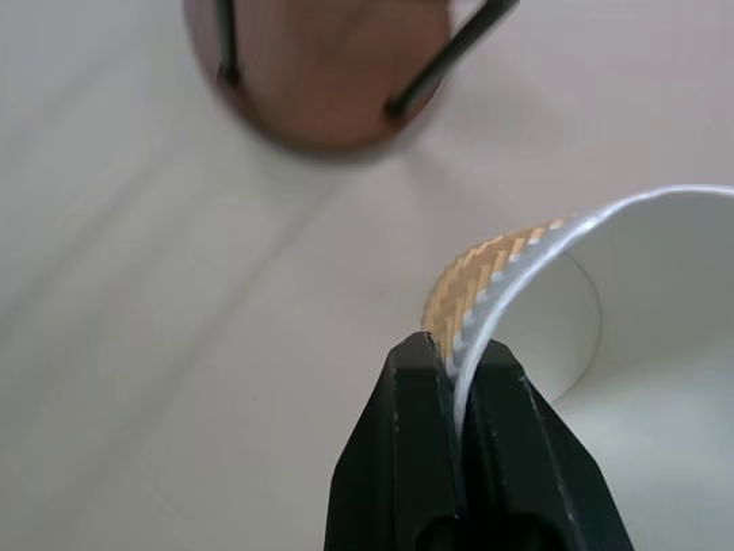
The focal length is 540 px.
Point [179, 60] lies at roughly 0.197m from the camera.
Relative to the camera, point [577, 303] sits at a depth of 0.135m.
The depth at point [420, 335] is 0.083m.
